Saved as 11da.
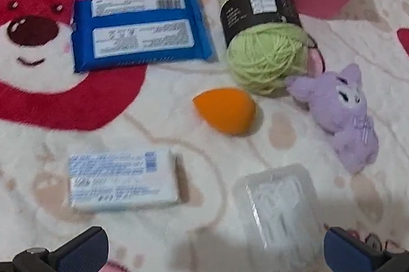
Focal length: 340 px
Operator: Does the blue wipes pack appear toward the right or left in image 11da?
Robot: left
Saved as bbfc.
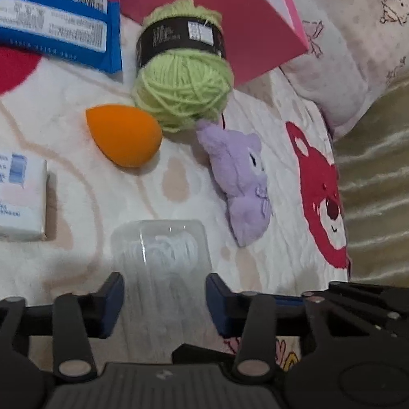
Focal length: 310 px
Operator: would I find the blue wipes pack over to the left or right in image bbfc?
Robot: left
